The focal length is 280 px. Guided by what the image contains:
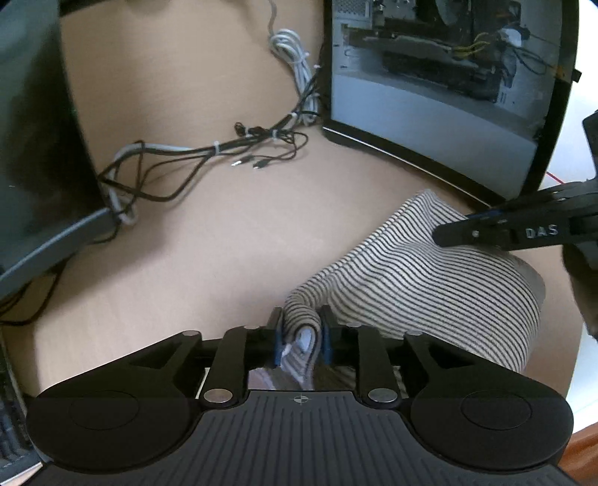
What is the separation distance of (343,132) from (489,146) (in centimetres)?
24.3

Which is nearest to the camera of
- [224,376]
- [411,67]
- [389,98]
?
[224,376]

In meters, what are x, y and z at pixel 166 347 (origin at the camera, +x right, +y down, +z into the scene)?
(-0.046, 0.034, 0.083)

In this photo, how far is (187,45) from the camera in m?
0.296

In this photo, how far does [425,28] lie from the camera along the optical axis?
234 millimetres

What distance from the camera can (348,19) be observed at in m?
0.300

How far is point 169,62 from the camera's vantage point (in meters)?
0.296

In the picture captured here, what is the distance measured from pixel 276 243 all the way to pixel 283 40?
0.341 meters

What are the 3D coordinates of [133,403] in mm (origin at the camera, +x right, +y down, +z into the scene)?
(-40, 37, 50)

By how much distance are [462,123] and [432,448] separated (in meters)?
0.341

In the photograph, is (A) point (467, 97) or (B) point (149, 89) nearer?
(A) point (467, 97)

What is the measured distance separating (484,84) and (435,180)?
6.64 inches

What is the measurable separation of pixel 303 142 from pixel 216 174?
16.7cm

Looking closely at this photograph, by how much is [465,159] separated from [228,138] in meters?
0.365

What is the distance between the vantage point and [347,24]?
30.7 cm

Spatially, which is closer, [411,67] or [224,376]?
[224,376]

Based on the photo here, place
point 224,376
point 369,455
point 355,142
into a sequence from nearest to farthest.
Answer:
point 369,455 < point 224,376 < point 355,142

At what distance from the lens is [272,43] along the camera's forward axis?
0.368m

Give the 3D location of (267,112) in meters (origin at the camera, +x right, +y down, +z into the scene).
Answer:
(-0.060, -0.240, 0.451)

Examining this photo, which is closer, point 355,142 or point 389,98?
point 389,98

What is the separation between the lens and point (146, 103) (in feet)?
1.016

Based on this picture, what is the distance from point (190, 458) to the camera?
3.9cm

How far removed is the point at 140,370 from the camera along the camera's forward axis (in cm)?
6.3
